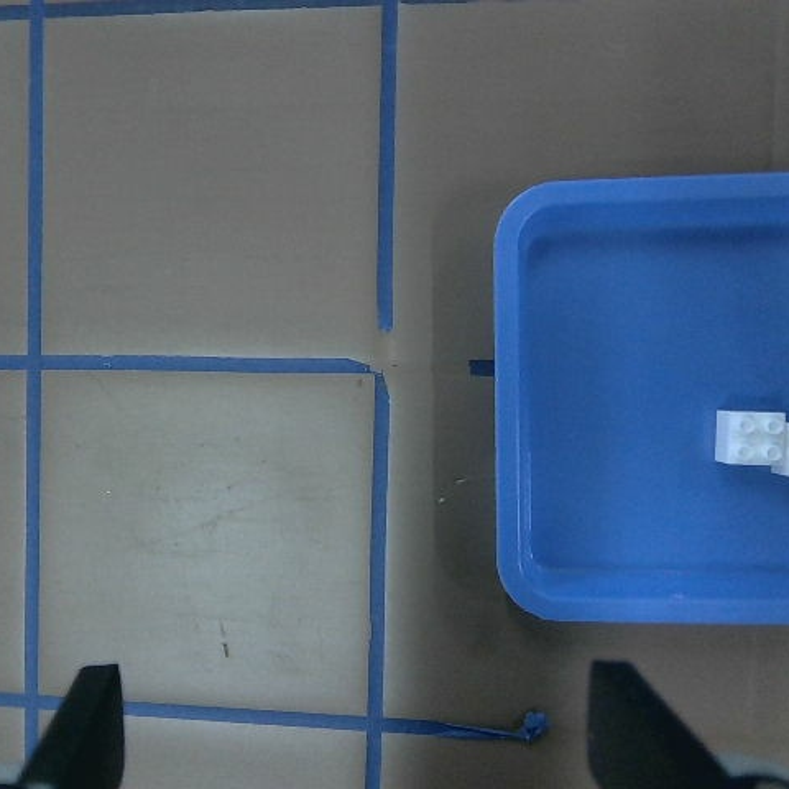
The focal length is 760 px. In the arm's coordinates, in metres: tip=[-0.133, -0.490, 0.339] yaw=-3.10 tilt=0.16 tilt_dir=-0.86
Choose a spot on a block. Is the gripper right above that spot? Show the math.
Block: at (750, 436)
Where the gripper would land: (377, 490)
Error right in the picture ≈ 0.225 m
Error up in the picture ≈ 0.034 m
Picture right, in the arm's axes = (cos(yaw), sin(yaw)) = (cos(-3.10), sin(-3.10)) = (-0.999, -0.042)
Picture up, in the arm's axes = (-sin(yaw), cos(yaw)) = (0.042, -0.999)
Move = error right · picture right + error up · picture up = 0.225 · (-0.999, -0.042) + 0.034 · (0.042, -0.999) = (-0.223, -0.043) m
New position = tip + move = (-0.133, -0.490) + (-0.223, -0.043) = (-0.356, -0.533) m
Distance to move = √((-0.223)² + (-0.043)²) = 0.227 m
Lined up (within 0.02 m)? 0.227 ≥ 0.02, so no
